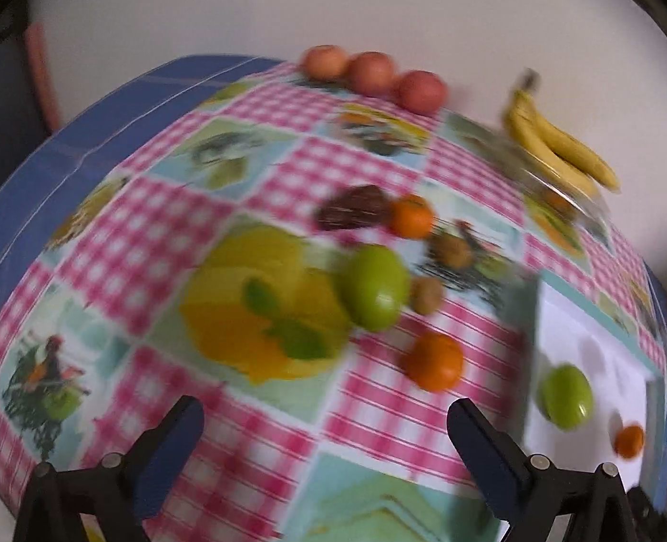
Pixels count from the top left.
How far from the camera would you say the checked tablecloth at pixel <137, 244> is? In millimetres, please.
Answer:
~189mm
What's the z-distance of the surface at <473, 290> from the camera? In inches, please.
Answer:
~8.4in
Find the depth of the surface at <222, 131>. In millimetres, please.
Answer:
~282mm
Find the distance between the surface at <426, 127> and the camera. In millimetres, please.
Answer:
~355mm
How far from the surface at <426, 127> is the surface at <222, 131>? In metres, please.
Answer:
~0.260m
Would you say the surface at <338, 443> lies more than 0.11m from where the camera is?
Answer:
yep
